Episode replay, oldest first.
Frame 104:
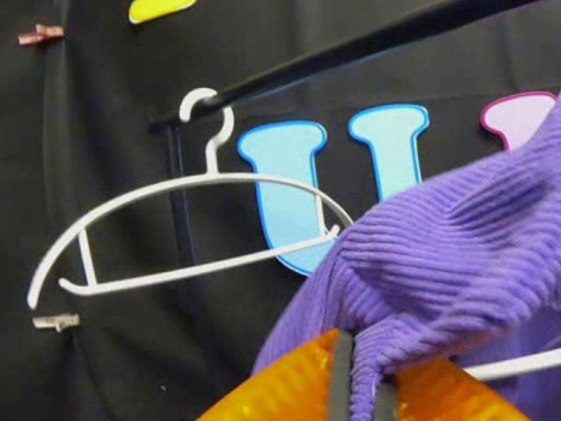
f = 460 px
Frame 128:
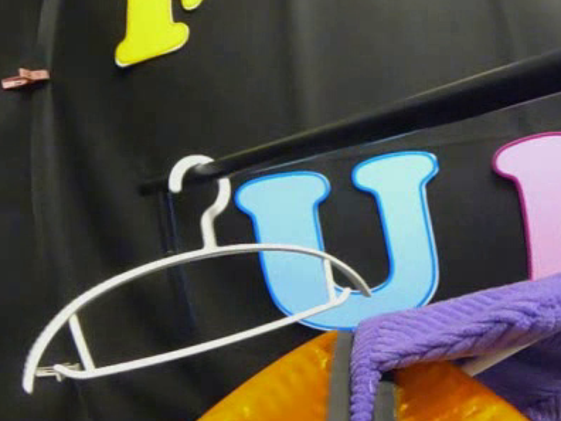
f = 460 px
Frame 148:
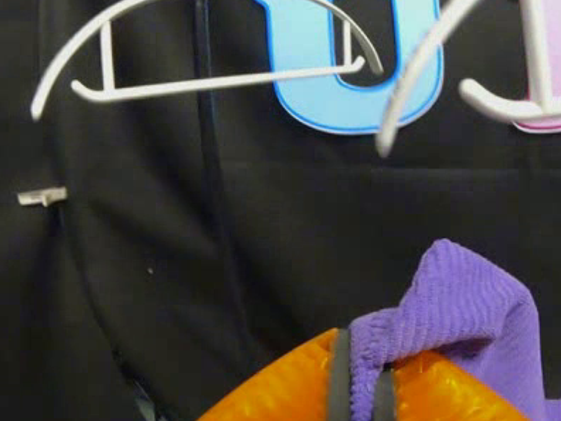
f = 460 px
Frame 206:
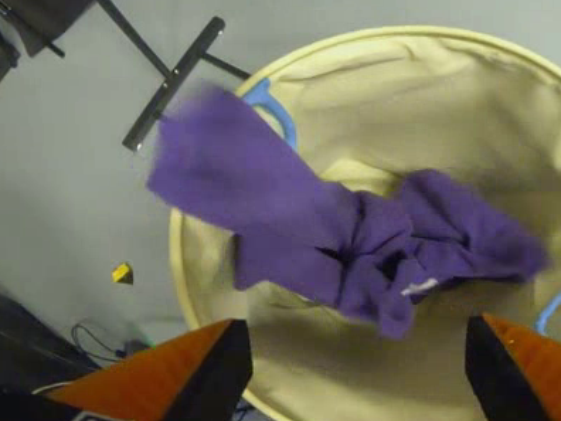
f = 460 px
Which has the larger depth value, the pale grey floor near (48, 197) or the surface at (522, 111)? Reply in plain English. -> Comparing the pale grey floor near (48, 197) with the surface at (522, 111), the object at greater depth is the pale grey floor near (48, 197).
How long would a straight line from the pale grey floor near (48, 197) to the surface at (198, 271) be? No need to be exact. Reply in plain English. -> The distance separating the pale grey floor near (48, 197) and the surface at (198, 271) is roughly 65cm.
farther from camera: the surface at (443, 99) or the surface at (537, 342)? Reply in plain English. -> Of the surface at (443, 99) and the surface at (537, 342), the more remote from the camera is the surface at (443, 99).
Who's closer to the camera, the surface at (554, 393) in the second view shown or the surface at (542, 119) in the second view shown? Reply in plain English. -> In the depth comparison of the surface at (554, 393) in the second view shown and the surface at (542, 119) in the second view shown, the closer one is the surface at (554, 393) in the second view shown.
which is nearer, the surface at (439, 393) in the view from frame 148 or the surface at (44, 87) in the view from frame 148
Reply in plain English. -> The nearer to the camera, of the surface at (439, 393) in the view from frame 148 and the surface at (44, 87) in the view from frame 148, is the surface at (439, 393) in the view from frame 148.
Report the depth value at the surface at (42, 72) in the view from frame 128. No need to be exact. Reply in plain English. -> The depth of the surface at (42, 72) in the view from frame 128 is 92cm.
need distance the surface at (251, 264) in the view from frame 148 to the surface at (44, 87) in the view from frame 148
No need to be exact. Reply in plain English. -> The distance from the surface at (251, 264) in the view from frame 148 to the surface at (44, 87) in the view from frame 148 is 66cm.
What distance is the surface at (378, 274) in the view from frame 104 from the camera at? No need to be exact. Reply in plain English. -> The depth at the surface at (378, 274) in the view from frame 104 is 13cm.
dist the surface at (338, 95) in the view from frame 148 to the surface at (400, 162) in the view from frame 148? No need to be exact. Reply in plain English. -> The segment joining the surface at (338, 95) in the view from frame 148 and the surface at (400, 162) in the view from frame 148 has a length of 16cm.
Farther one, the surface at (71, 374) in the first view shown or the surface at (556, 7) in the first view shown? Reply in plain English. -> Of the surface at (71, 374) in the first view shown and the surface at (556, 7) in the first view shown, the more distant from the viewpoint is the surface at (71, 374) in the first view shown.
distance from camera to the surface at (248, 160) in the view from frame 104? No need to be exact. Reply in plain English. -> Looking through the camera, the surface at (248, 160) in the view from frame 104 is about 79cm away.
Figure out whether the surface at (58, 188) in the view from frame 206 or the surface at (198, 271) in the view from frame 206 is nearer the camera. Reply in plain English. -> For the surface at (198, 271) in the view from frame 206 versus the surface at (58, 188) in the view from frame 206, closer to the camera is the surface at (198, 271) in the view from frame 206.
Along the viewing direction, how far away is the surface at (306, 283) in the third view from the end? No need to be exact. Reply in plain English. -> The surface at (306, 283) in the third view from the end appears at a camera distance of 72cm.
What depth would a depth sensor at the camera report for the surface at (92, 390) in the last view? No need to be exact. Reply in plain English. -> The camera sees the surface at (92, 390) in the last view at a depth of 10cm.
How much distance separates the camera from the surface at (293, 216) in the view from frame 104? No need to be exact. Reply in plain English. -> The camera sees the surface at (293, 216) in the view from frame 104 at a depth of 77cm.
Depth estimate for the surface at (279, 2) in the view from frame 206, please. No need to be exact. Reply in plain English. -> The camera is separated from the surface at (279, 2) in the view from frame 206 by 82cm.
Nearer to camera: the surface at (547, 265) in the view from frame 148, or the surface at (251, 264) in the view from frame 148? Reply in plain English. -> The nearer to the camera, of the surface at (547, 265) in the view from frame 148 and the surface at (251, 264) in the view from frame 148, is the surface at (547, 265) in the view from frame 148.
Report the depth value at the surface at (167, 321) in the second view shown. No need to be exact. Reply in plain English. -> The picture puts the surface at (167, 321) in the second view shown at a depth of 86cm.
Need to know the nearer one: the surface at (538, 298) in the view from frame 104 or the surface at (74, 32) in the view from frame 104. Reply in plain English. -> From the camera's viewpoint, the closer of the surface at (538, 298) in the view from frame 104 and the surface at (74, 32) in the view from frame 104 is the surface at (538, 298) in the view from frame 104.
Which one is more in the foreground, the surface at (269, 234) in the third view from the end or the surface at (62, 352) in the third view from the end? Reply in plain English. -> Of the surface at (269, 234) in the third view from the end and the surface at (62, 352) in the third view from the end, the shallower in depth is the surface at (269, 234) in the third view from the end.
